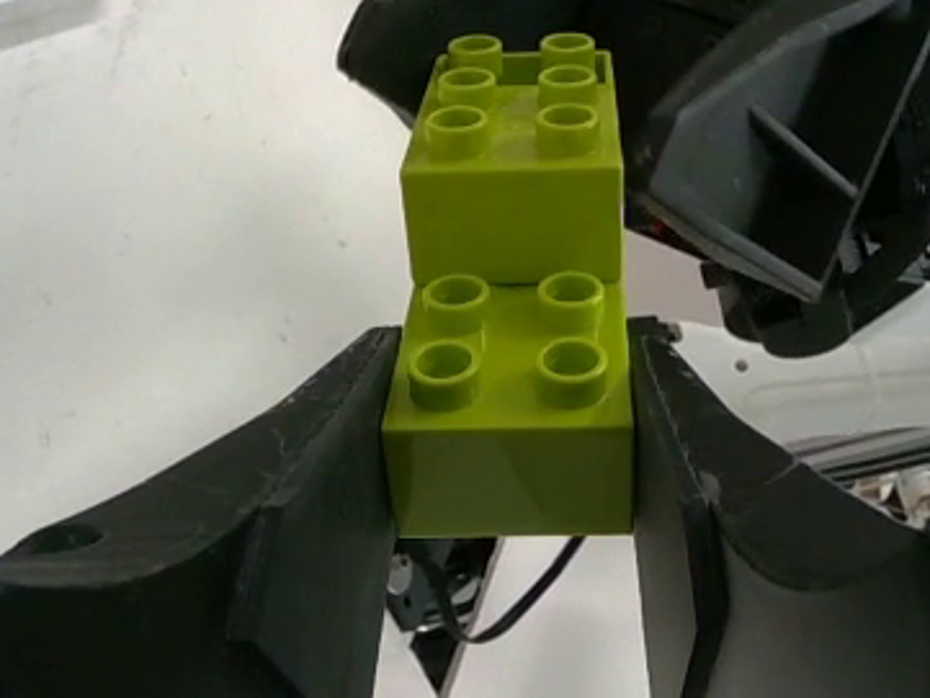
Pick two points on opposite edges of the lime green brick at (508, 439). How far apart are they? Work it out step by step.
Physical size: about 3.6 cm
Edges: (505, 288), (510, 535)
Size in the image = sqrt((510 - 505)^2 + (535 - 288)^2) = 247 px
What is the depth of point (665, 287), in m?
0.832
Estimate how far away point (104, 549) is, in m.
0.070
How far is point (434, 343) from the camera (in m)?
0.136
